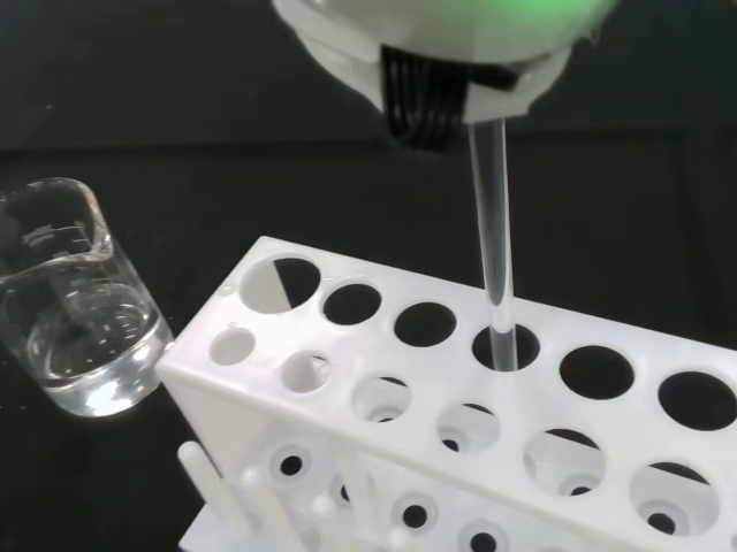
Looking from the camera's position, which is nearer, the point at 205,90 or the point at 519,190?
the point at 519,190

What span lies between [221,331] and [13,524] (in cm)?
15.0

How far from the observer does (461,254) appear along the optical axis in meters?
0.385

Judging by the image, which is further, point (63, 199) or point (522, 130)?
point (522, 130)

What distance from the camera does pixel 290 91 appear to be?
0.534m

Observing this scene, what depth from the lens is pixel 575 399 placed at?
0.683 ft

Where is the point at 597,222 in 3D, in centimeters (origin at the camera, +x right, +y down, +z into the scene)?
(12.3, -3.0, 38.5)

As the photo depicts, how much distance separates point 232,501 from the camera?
26.7cm

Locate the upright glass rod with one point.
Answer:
[496, 246]

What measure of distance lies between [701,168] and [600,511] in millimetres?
282

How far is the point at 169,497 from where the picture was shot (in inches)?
12.18

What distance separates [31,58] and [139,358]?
436mm

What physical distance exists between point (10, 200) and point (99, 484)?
0.445ft

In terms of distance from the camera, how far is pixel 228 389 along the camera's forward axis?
0.234 meters

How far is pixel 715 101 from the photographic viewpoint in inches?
17.42

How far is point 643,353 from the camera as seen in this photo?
8.59 inches

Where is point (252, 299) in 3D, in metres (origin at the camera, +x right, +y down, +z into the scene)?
(-0.046, 0.009, 0.272)

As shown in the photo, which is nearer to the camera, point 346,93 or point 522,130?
point 522,130
